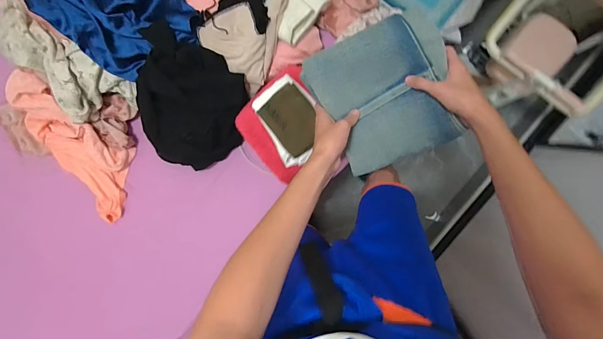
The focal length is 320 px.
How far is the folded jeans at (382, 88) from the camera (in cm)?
50.9
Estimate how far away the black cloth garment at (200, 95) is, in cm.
82.4
